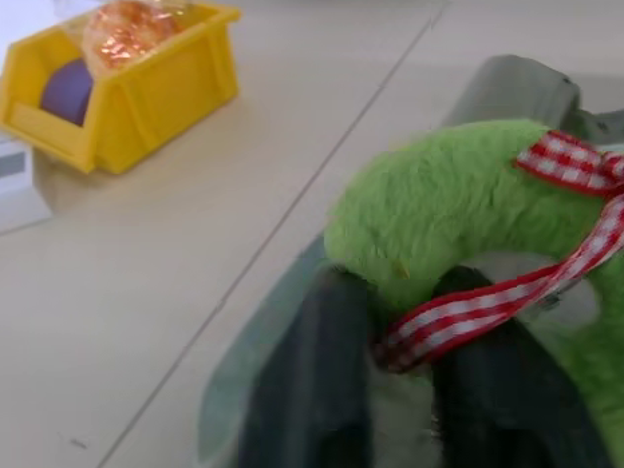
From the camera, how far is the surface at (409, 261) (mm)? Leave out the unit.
78
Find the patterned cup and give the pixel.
Not found.
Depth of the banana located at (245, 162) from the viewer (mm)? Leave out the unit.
No banana visible.
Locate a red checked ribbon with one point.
(619, 222)
